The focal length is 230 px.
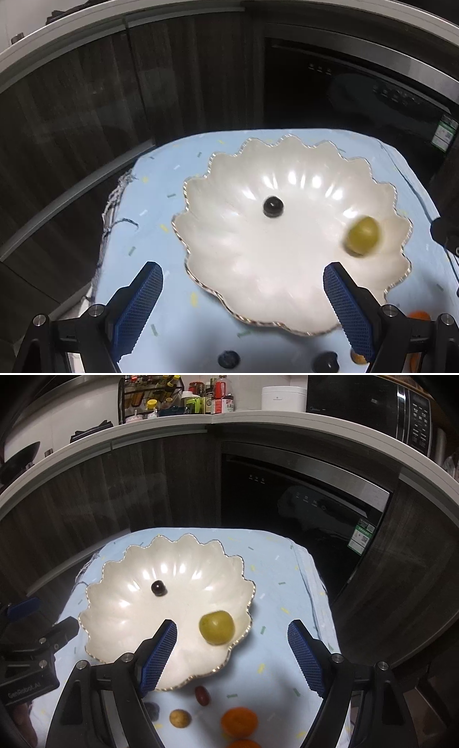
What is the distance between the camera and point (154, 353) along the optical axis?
0.613 feet

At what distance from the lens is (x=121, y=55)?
1.313 ft

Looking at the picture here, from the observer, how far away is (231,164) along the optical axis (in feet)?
1.065

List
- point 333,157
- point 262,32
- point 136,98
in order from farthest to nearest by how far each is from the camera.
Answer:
point 262,32, point 136,98, point 333,157

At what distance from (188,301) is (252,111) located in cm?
70.5

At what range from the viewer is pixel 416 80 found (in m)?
0.324

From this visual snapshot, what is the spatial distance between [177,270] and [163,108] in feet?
1.457

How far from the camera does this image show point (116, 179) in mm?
557

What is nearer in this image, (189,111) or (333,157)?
(333,157)

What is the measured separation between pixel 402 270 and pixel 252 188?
0.761 feet

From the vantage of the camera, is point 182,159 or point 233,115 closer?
point 182,159

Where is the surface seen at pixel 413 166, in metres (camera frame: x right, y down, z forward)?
(0.460, -0.060, 0.429)

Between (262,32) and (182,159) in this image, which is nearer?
(182,159)

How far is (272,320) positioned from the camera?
17.0 centimetres

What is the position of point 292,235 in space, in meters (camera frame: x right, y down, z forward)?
(0.083, 0.064, 0.284)

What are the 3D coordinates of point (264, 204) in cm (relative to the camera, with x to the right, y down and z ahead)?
(4.7, 2.4, 30.0)

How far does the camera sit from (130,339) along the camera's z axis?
0.213ft

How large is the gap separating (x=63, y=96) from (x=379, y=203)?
606 millimetres

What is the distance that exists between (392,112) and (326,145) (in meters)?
0.278

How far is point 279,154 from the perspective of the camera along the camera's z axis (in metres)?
0.340

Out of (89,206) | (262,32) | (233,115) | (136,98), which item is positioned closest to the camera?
(136,98)

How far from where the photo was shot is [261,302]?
0.217m

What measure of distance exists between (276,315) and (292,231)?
0.395 ft
